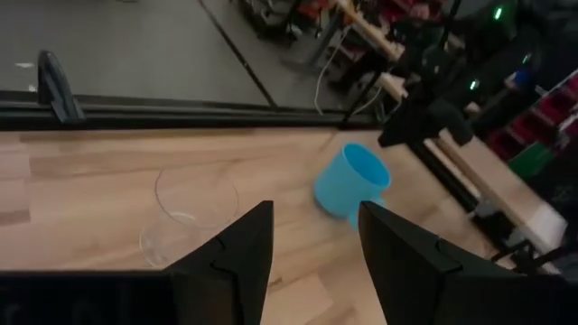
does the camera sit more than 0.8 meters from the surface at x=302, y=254 No
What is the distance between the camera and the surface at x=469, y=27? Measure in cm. It's roughly 31.8 centimeters from the lens.
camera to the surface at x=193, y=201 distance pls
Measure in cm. It's roughly 34.3 centimeters from the lens.
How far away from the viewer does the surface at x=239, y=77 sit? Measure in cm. The depth is 233.1 centimeters.
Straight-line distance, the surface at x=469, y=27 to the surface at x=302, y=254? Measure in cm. It comes to 32.5 centimeters.
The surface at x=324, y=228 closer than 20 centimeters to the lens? No
